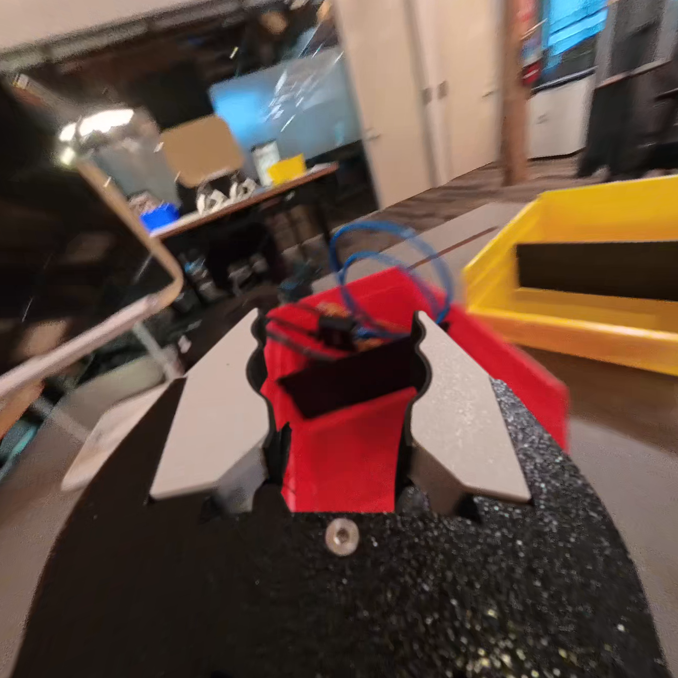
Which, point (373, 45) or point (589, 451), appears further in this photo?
point (373, 45)

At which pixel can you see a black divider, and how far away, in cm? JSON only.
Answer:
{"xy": [349, 383], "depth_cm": 32.6}

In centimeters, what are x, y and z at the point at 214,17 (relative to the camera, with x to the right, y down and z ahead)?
(-122.8, -316.0, 279.9)

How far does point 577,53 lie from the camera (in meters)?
3.583

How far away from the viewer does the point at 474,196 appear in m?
3.332

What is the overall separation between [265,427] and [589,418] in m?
0.314

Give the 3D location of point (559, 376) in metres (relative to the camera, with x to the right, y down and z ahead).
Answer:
(0.236, 0.040, 0.304)

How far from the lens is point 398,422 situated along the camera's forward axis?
0.317 metres

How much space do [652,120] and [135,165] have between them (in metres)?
4.142

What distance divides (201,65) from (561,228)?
13.107 feet

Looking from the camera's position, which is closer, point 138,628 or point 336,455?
point 138,628

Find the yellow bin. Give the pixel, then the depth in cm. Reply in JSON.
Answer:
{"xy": [571, 323], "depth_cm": 28.8}

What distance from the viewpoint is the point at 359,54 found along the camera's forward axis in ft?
10.873

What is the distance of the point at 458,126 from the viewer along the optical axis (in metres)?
4.086

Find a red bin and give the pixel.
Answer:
(514,383)

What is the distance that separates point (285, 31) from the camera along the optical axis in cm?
303.3

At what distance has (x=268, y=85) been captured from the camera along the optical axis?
124.72 inches

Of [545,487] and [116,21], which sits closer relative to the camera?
[545,487]

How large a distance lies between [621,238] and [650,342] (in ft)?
0.994

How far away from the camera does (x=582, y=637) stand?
0.039 meters
